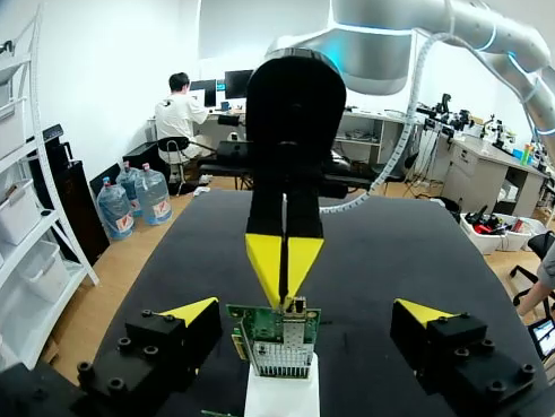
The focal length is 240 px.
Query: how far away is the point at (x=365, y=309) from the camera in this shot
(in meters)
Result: ~0.307 m
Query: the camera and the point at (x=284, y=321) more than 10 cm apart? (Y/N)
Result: Y
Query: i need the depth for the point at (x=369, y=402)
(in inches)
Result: ~7.3 in
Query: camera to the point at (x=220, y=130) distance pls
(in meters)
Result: ~2.705 m
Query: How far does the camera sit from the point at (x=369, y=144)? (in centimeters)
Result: ~240.0 cm
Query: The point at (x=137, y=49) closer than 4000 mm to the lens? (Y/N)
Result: Y
